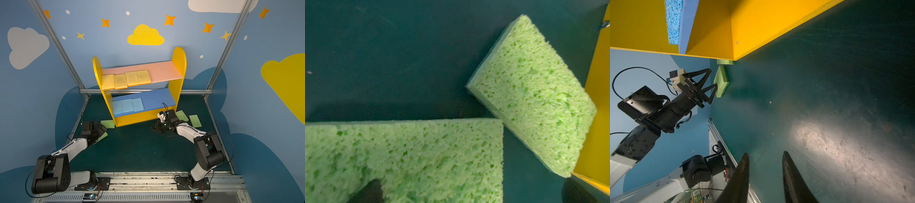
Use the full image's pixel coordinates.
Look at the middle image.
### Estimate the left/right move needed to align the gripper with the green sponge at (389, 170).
left: 1.7 inches

